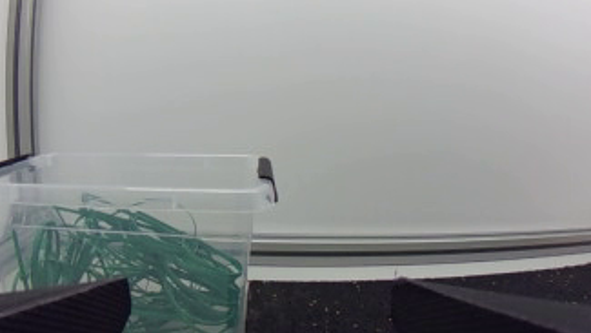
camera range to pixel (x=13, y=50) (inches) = 20.0
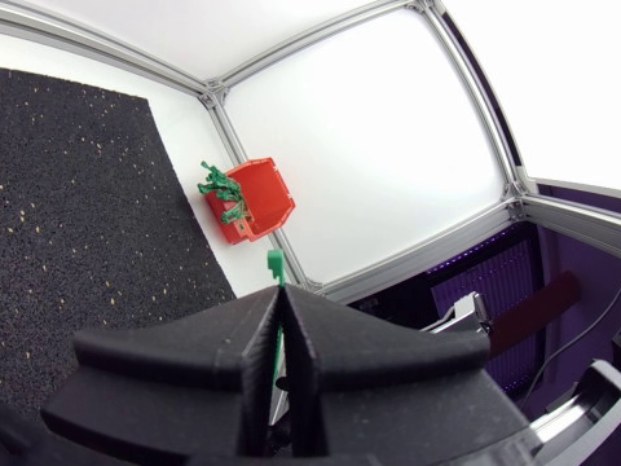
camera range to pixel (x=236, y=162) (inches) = 32.4
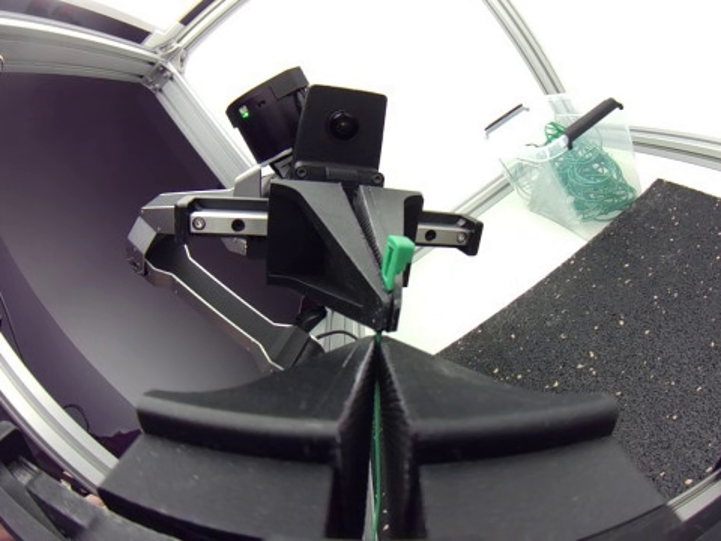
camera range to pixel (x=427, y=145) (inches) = 28.8
